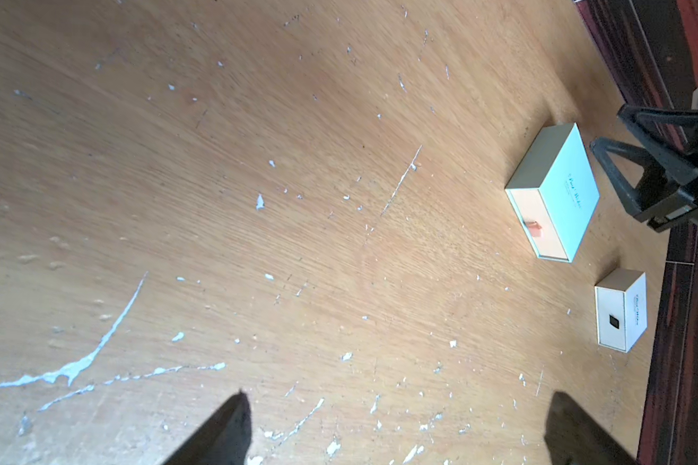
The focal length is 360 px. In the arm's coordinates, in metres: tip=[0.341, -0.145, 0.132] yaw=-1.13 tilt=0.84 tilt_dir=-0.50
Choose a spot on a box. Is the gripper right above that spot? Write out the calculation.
Box: at (550, 189)
Where the gripper would land: (227, 305)
Offset right in the image: about 0.270 m
Offset up in the image: about 0.059 m
Image right, in the arm's axes = (cos(yaw), sin(yaw)) = (cos(-1.13), sin(-1.13)) = (0.427, -0.904)
Image up, in the arm's axes = (-sin(yaw), cos(yaw)) = (0.904, 0.427)
Move = offset right * image right + offset up * image up = 0.270 * (0.427, -0.904) + 0.059 * (0.904, 0.427) = (0.169, -0.219) m
Goal = tip + move = (0.341, -0.145) + (0.169, -0.219) = (0.510, -0.364) m
Length of the move = sqrt(0.169^2 + (-0.219)^2) = 0.277 m
Lined up (within 0.02 m)? 0.277 >= 0.02, so no
